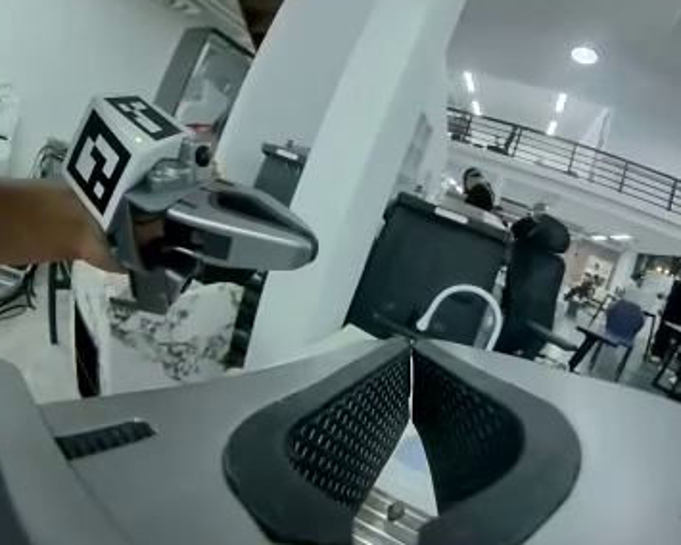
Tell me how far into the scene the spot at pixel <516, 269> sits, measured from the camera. about 118.8 cm
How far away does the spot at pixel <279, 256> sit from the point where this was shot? about 20.6 cm
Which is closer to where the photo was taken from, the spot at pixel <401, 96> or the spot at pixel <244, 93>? the spot at pixel <401, 96>
